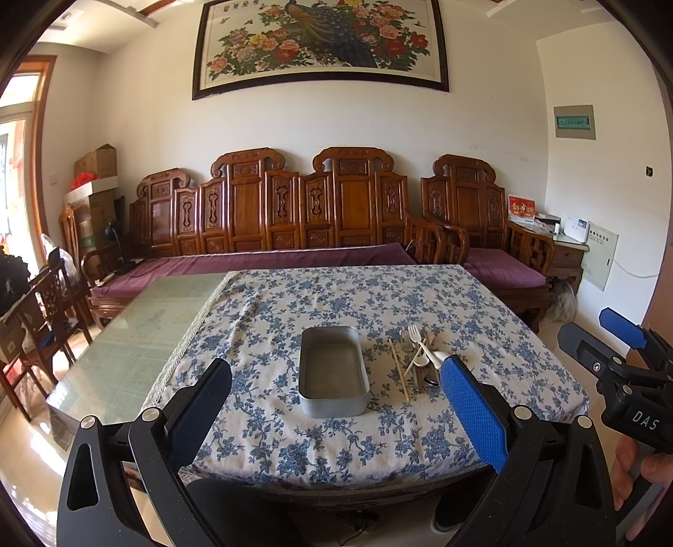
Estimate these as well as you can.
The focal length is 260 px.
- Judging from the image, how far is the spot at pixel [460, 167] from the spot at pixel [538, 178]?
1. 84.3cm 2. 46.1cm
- 1
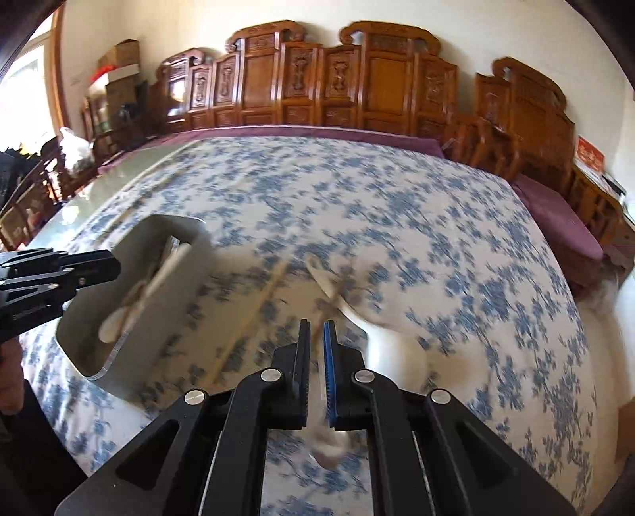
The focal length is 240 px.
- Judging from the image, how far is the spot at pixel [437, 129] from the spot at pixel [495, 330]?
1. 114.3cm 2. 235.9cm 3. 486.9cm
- 1
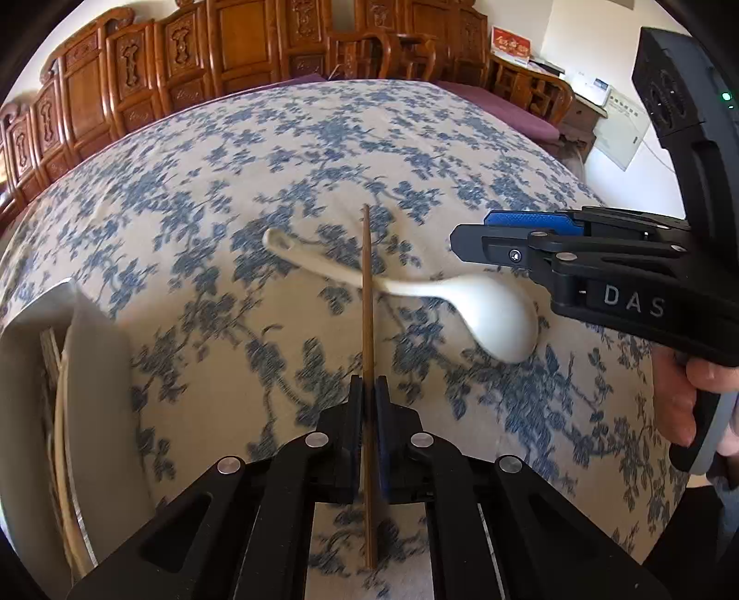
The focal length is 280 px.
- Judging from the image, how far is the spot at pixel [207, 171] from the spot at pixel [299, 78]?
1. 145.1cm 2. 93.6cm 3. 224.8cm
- 2
